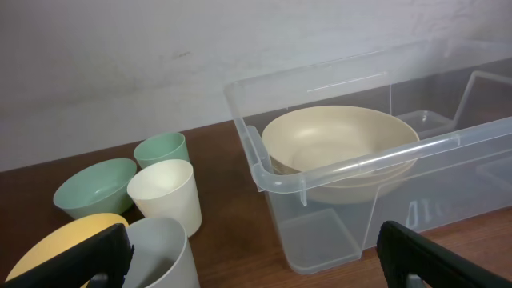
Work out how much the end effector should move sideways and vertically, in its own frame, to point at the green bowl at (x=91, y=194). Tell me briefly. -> Go 27.8 cm to the left and 19.4 cm down.
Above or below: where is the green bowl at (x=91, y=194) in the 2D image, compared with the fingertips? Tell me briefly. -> In the 2D image, the green bowl at (x=91, y=194) is above the fingertips.
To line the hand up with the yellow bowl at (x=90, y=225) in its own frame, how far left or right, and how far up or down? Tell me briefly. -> It's 20.4 cm to the left and 15.5 cm down.
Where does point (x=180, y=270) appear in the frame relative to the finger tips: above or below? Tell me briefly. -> In the frame, point (x=180, y=270) is below the finger tips.
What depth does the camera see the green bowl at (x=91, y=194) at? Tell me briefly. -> 43.3 cm, roughly.
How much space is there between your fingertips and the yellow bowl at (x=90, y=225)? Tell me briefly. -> 30.7 cm from the fingertips.
